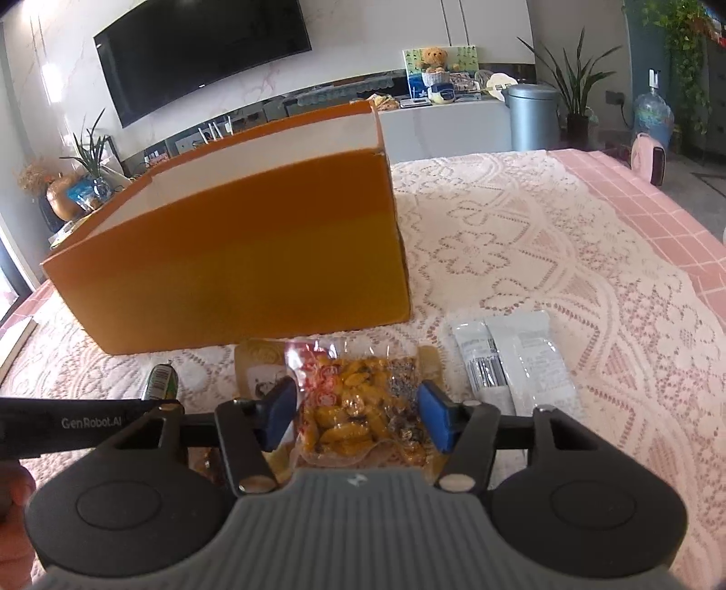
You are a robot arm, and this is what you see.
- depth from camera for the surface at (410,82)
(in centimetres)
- 144.9 centimetres
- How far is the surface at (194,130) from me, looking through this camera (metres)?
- 1.608 metres
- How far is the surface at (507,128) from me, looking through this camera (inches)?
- 53.9 inches
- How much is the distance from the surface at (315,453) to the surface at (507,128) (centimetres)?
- 171.0 centimetres
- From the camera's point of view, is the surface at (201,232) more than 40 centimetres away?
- no
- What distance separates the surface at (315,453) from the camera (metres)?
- 0.120 metres
